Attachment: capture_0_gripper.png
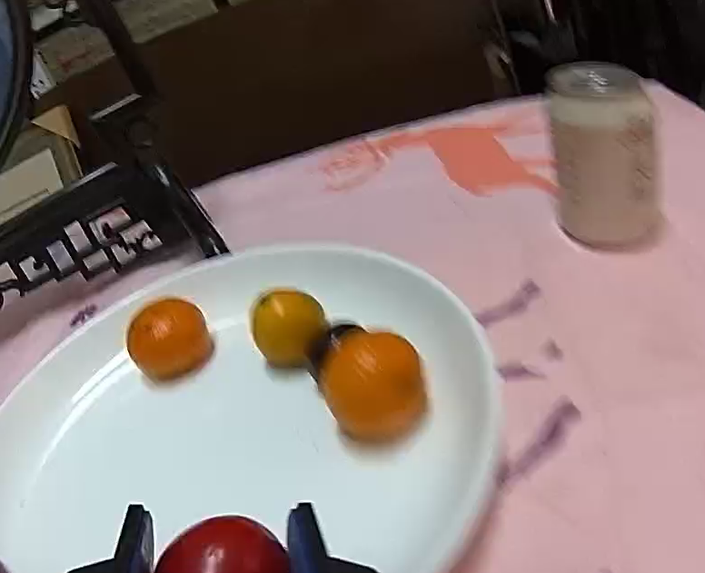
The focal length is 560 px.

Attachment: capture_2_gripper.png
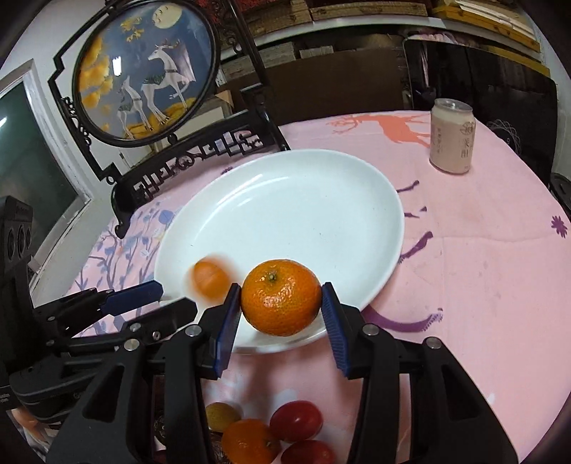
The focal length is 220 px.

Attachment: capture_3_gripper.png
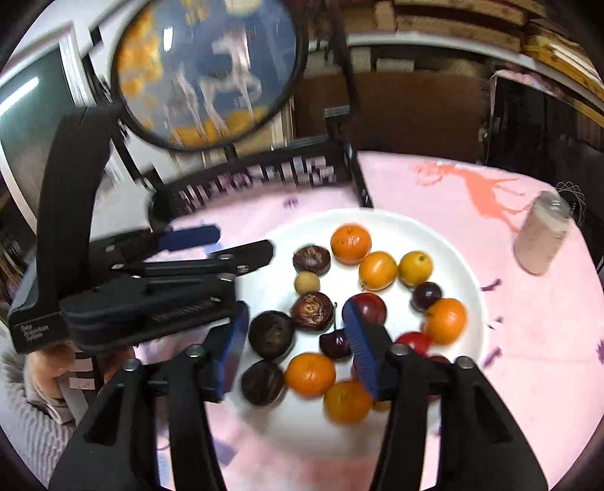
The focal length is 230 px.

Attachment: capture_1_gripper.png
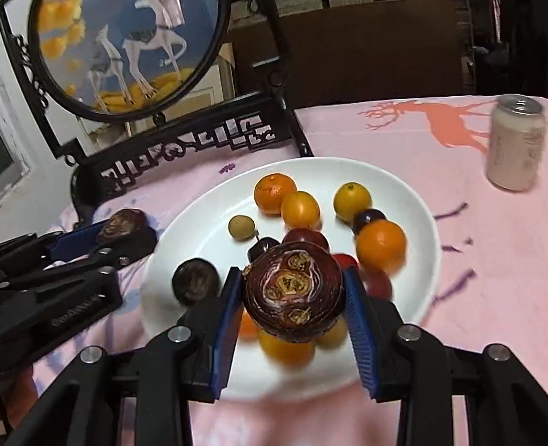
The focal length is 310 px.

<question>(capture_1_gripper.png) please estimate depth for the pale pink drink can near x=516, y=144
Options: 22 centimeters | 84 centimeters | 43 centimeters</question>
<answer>22 centimeters</answer>
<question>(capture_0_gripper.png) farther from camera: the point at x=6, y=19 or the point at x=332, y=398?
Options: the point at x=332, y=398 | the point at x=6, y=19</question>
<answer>the point at x=6, y=19</answer>
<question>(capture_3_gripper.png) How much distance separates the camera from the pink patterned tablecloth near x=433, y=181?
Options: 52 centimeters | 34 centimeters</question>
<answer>34 centimeters</answer>
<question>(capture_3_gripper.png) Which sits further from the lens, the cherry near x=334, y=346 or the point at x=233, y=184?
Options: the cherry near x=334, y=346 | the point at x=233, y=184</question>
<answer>the point at x=233, y=184</answer>
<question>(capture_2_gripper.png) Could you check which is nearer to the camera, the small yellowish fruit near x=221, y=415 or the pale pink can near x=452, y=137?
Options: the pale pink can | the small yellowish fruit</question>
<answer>the small yellowish fruit</answer>
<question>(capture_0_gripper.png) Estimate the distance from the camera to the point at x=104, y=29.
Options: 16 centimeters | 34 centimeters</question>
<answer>34 centimeters</answer>
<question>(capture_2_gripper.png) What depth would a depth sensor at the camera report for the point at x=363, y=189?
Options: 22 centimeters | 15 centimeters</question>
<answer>22 centimeters</answer>
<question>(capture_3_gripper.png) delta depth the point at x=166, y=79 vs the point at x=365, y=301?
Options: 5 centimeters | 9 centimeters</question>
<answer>5 centimeters</answer>
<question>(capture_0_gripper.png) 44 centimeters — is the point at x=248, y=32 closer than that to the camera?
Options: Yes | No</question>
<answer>No</answer>
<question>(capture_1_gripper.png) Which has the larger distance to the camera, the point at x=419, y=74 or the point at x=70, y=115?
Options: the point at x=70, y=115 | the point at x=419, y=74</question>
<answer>the point at x=70, y=115</answer>
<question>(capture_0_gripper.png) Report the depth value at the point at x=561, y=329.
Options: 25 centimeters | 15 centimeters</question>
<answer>25 centimeters</answer>
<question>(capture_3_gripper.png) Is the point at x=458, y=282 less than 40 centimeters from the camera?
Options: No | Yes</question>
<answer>Yes</answer>
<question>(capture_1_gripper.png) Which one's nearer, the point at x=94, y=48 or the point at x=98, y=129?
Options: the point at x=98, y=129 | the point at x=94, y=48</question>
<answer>the point at x=94, y=48</answer>
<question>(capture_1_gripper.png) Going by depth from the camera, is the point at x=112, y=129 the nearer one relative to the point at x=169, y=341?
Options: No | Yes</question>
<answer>No</answer>
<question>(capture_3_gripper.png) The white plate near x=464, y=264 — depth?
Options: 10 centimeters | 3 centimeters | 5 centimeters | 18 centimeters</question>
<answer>18 centimeters</answer>
